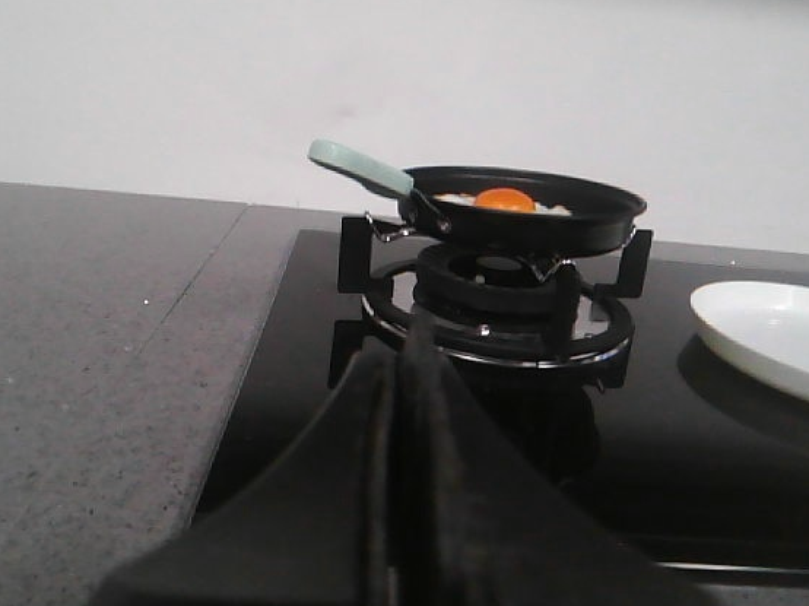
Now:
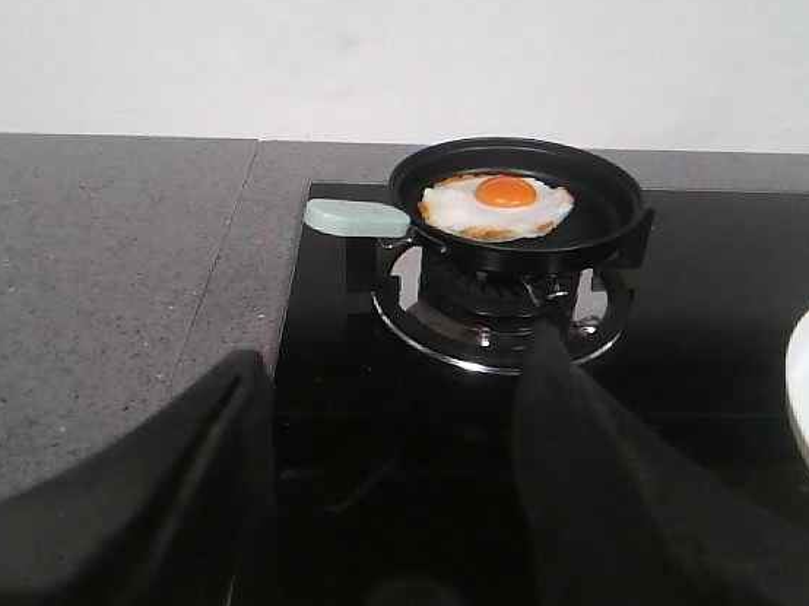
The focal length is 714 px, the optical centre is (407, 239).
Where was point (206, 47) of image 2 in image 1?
[208, 106]
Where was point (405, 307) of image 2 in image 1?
[398, 306]
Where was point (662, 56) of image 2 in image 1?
[643, 144]
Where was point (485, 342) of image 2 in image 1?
[485, 332]
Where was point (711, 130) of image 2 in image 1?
[694, 222]
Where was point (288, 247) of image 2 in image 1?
[274, 271]
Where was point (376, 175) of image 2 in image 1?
hidden
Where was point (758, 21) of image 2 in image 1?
[731, 116]
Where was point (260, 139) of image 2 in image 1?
[250, 203]
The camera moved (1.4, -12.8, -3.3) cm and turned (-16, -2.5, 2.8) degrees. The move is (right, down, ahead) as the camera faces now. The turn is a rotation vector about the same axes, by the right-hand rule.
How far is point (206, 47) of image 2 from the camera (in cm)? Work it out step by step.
Same point in image 1: (208, 106)
Lens distortion: small
Without the rotation = (208, 106) rotated by (16, 2.5, -2.8) degrees = (212, -104)
Shift in y = -104 - 47 = -151 px
Pixels from centre = -104 - 239 = -343 px
Depth = (focal length * move down - pixels from centre * move ahead) / shift = (714 * (-12.8) - (-343) * (-3.3)) / (-151) = (-9139.2 - 1131.9) / (-151) = -10271.1 / (-151) = 68.0 cm
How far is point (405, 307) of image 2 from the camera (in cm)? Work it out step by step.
Same point in image 1: (398, 306)
Lens distortion: small
Without the rotation = (398, 306) rotated by (16, 2.5, -2.8) degrees = (428, 104)
Shift in y = 104 - 307 = -203 px
Pixels from centre = 104 - 239 = -135 px
Depth = (focal length * move down - pixels from centre * move ahead) / shift = (714 * (-12.8) - (-135) * (-3.3)) / (-203) = (-9139.2 - 445.5) / (-203) = -9584.7 / (-203) = 47.2 cm
